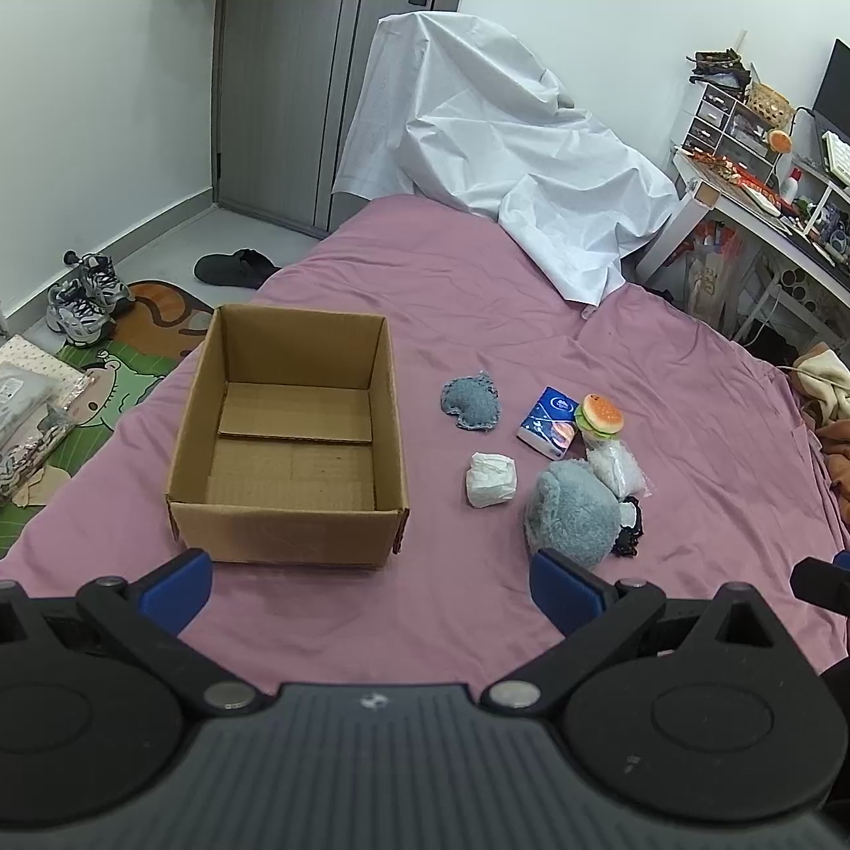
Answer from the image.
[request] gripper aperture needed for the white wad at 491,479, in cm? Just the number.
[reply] 4.7
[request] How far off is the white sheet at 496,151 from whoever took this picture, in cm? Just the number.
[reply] 81.7
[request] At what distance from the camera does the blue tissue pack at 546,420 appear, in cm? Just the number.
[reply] 46.7
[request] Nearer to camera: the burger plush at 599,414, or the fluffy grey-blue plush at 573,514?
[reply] fluffy grey-blue plush
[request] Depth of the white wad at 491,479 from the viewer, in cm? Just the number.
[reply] 41.5
